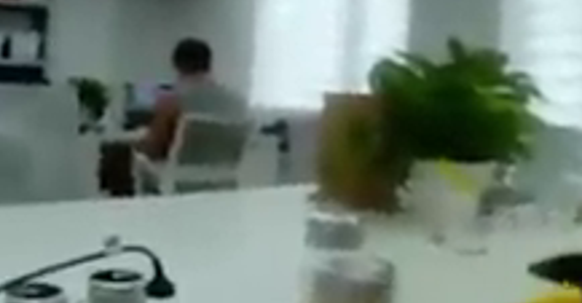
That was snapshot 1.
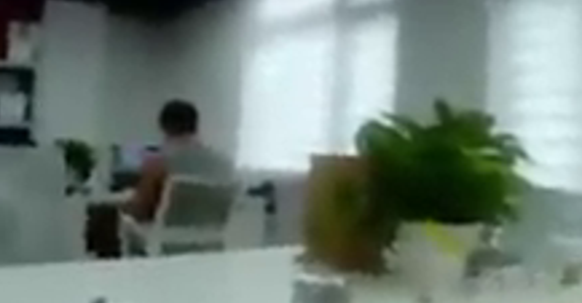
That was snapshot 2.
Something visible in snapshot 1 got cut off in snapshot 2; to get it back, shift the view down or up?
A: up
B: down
B
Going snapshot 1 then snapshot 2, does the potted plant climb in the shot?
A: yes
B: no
B
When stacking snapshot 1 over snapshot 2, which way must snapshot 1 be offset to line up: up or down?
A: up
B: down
B
